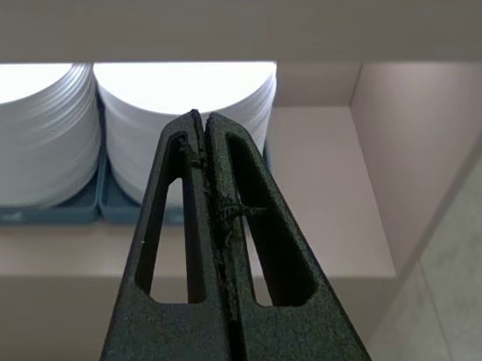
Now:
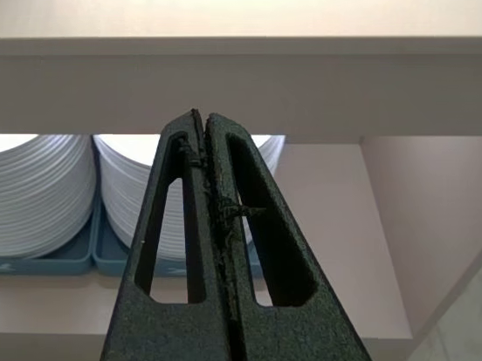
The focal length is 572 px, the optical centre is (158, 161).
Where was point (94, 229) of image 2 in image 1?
[100, 179]
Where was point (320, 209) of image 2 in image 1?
[312, 165]
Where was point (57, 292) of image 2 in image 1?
[66, 240]
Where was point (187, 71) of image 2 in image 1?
out of view
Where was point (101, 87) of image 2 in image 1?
[108, 15]
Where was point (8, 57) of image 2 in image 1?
out of view
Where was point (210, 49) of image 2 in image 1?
out of view
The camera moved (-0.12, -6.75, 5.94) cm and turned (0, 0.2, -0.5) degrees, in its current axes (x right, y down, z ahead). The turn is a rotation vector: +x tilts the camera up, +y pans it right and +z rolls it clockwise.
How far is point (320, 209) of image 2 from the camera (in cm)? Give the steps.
Same point in image 1: (312, 165)
Lens distortion: small
Corrected for the turn = (312, 165) rotated by (0, -0.2, 0.5) degrees = (310, 166)
Shift in y = 166 - 209 = -43 px
Pixels from centre = 166 - 161 = 5 px
Depth = (focal length · move down - pixels from centre · move ahead) / shift = (572 · (-6.75) - 5 · 5.94) / (-43) = (-3861 - 29.7) / (-43) = -3890.7 / (-43) = 90.5 cm
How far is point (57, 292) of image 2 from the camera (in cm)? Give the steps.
Same point in image 1: (66, 240)
Lens distortion: small
Corrected for the turn = (66, 240) rotated by (0, -0.2, 0.5) degrees = (63, 239)
Shift in y = 239 - 292 = -53 px
Pixels from centre = 239 - 161 = 78 px
Depth = (focal length · move down - pixels from centre · move ahead) / shift = (572 · (-6.75) - 78 · 5.94) / (-53) = (-3861 - 463.32) / (-53) = -4324.32 / (-53) = 81.6 cm
